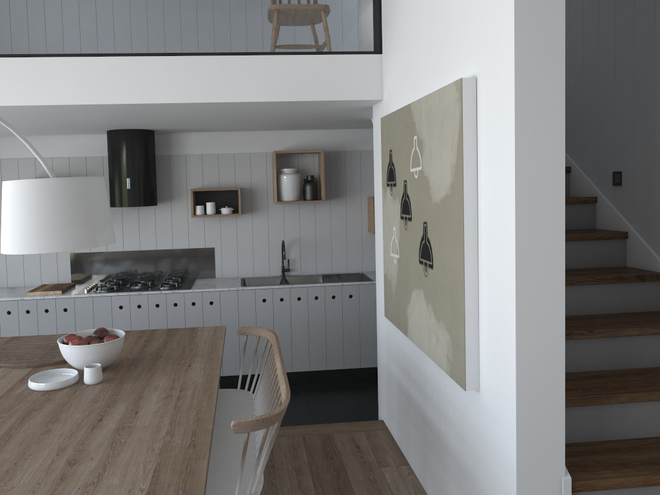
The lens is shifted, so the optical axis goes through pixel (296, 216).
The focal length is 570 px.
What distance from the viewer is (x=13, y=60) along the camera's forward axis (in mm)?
3404

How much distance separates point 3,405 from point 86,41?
7.18ft

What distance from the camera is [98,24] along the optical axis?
3512mm

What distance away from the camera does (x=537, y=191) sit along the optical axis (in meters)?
1.90

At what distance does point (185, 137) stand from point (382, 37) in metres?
2.44

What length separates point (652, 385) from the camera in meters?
2.37

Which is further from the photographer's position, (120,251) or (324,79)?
(120,251)

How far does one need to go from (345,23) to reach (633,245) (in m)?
2.14

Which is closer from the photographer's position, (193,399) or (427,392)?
(193,399)

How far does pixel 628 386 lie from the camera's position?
2.36 metres

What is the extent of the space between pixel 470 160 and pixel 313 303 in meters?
3.02

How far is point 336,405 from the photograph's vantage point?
4.54 meters

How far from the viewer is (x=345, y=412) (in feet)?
14.4

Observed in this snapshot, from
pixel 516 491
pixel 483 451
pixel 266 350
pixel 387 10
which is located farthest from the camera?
pixel 266 350

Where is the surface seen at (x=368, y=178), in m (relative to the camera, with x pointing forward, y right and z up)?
(5.57, 0.70, 0.38)

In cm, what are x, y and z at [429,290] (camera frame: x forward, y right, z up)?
(264, 61, -34)

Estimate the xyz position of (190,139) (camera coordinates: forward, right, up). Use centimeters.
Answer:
(540, -101, 73)

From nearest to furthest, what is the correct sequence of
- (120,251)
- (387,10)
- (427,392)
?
(427,392), (387,10), (120,251)

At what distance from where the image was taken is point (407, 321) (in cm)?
302

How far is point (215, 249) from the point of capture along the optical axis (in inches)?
215

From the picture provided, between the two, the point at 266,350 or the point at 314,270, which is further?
the point at 314,270

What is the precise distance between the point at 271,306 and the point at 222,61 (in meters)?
2.28

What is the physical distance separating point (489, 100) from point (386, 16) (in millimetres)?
1631
